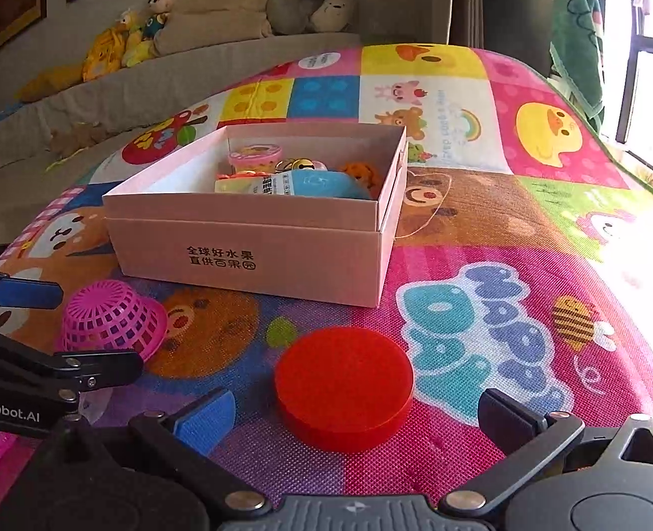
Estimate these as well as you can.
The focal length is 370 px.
What's the depth to the spot at column 582, row 316? Reply in plain English.

The spot at column 582, row 316 sits 203 millimeters from the camera.

Could you figure out which of the spot at column 519, row 192 and the spot at column 473, row 344 is farther away? Reply in plain English.

Of the pair the spot at column 519, row 192 and the spot at column 473, row 344, the one farther out is the spot at column 519, row 192.

Distance of the spot at column 213, row 422 from the lens? Reply in plain English.

The distance from the camera to the spot at column 213, row 422 is 110 millimeters.

Which is farther away in this picture, the spot at column 103, row 79 or the spot at column 651, row 243? Reply in plain English.

As for the spot at column 103, row 79 and the spot at column 651, row 243, the farther away is the spot at column 103, row 79.

Estimate the true distance between the spot at column 582, row 316 and the spot at column 338, row 393. Reply in plain English.

Measured point to point, the spot at column 582, row 316 and the spot at column 338, row 393 are 172 millimeters apart.

Does the spot at column 338, row 393 fall at a range of less than 89 millimeters from the camera?

no

How far is the spot at column 213, row 422 away from the spot at column 651, row 243? Reply in plain English.

Between the spot at column 213, row 422 and the spot at column 651, row 243, the distance is 444 millimeters.

What distance is there between the spot at column 473, row 344 and the spot at column 103, row 79? Reply in plain English.

The spot at column 473, row 344 and the spot at column 103, row 79 sit about 1712 millimeters from each other.

